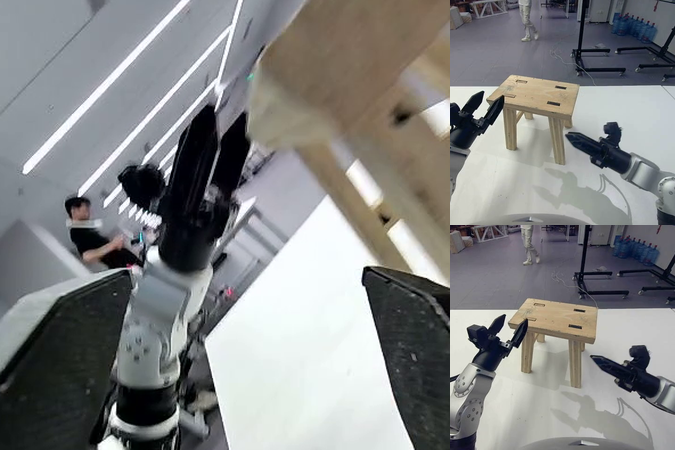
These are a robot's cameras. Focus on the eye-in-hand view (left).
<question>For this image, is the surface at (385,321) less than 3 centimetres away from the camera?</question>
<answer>no</answer>
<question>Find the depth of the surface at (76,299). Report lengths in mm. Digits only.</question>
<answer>70</answer>
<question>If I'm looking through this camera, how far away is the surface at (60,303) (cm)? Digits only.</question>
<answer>6.7</answer>
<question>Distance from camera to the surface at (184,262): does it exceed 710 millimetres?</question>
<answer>no</answer>
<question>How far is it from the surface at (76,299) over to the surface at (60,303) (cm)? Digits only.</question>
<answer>0.4</answer>
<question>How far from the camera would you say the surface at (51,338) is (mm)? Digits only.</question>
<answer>62</answer>
